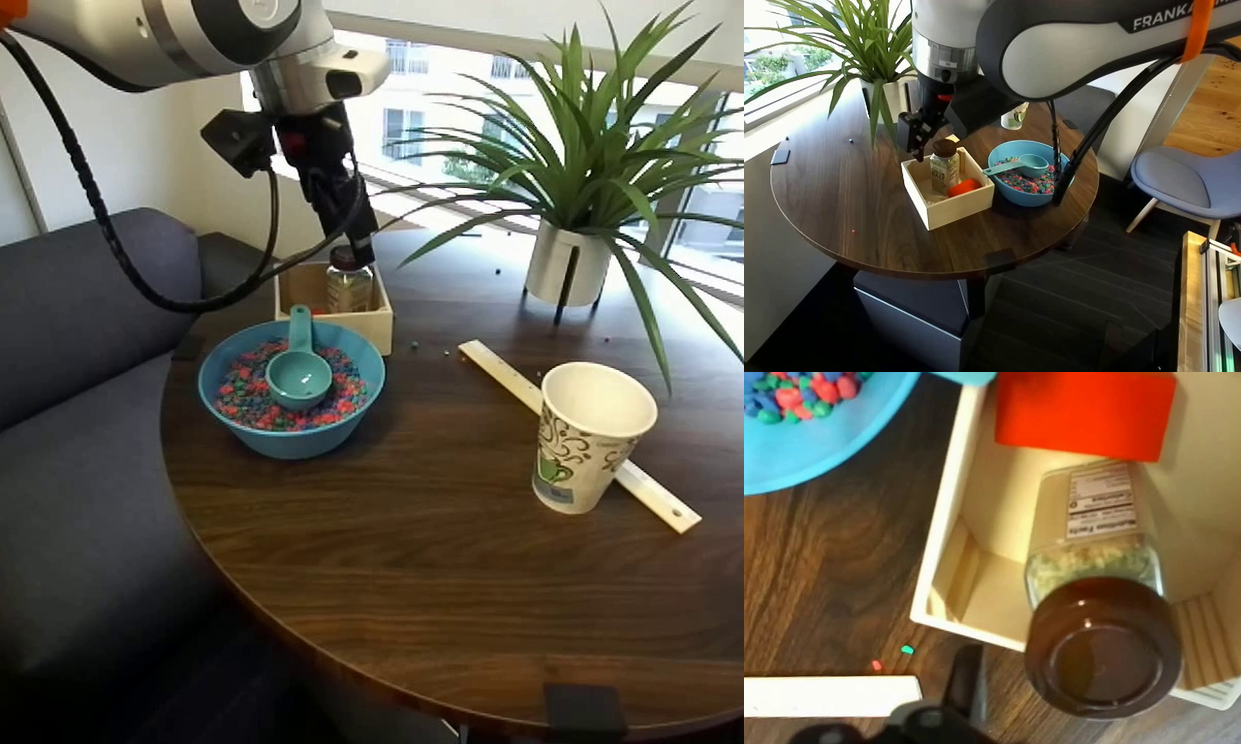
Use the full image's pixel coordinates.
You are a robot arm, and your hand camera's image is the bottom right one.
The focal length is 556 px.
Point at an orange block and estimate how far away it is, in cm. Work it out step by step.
Location: (1085, 404)
Opposite edges: (997, 392), (1170, 414)
Size in pixels = √((1170 - 997)² + (414 - 392)²) = 174 px
True size ≈ 6.0 cm
Depth = focal length × true size / size in pixels = 556 × 6.0 / 174 = 19.2 cm
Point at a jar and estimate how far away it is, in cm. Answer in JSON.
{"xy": [1097, 526], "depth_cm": 18.0}
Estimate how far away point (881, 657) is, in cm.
30.5
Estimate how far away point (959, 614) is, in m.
0.212
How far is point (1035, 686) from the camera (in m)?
0.162
